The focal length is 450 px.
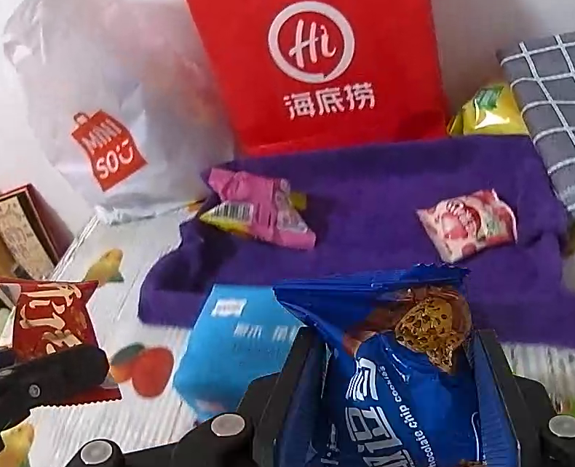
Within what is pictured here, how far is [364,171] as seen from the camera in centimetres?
45.5

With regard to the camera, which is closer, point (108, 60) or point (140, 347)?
point (140, 347)

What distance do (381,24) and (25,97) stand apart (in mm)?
413

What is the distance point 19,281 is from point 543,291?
295 mm

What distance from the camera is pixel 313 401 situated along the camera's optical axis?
0.307 ft

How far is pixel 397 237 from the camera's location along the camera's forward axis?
0.38 metres

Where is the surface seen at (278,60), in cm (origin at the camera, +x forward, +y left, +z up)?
(42.0, 1.5, 16.9)

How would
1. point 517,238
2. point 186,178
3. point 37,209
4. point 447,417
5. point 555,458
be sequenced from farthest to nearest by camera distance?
point 37,209 > point 186,178 > point 517,238 > point 447,417 > point 555,458

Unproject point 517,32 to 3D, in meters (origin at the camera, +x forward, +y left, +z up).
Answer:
(0.428, -0.252, 0.235)

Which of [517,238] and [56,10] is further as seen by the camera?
[56,10]

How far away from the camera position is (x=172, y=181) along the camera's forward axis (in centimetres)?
51.7

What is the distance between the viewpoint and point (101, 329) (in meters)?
0.43

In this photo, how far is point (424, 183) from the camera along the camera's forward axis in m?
0.42

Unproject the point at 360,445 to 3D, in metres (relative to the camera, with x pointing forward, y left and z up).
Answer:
(0.093, -0.015, -0.048)

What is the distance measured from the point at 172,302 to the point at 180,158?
19.2cm

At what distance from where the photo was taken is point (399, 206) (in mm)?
409

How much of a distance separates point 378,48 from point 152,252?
0.32 m

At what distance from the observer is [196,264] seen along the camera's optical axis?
1.368 feet

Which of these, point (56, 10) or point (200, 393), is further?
point (56, 10)

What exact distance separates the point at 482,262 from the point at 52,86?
472mm

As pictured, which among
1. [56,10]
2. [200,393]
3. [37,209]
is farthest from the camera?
[37,209]

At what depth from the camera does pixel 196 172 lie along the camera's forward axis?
0.52 meters
